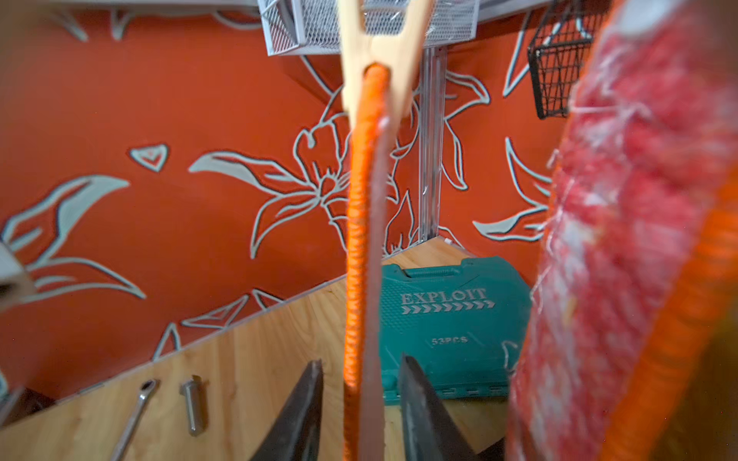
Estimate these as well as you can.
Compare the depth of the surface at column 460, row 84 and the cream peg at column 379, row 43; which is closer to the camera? cream peg at column 379, row 43
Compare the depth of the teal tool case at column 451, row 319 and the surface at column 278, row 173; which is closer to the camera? teal tool case at column 451, row 319
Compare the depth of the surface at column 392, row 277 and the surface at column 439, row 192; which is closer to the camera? surface at column 392, row 277
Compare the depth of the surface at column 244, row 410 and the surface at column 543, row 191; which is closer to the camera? surface at column 244, row 410
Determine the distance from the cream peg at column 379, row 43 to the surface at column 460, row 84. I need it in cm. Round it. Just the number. 48
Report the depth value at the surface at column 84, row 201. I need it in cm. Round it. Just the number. 33
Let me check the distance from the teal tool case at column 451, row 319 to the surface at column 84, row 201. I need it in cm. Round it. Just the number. 49
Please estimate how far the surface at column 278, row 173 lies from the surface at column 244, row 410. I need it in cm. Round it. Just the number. 31
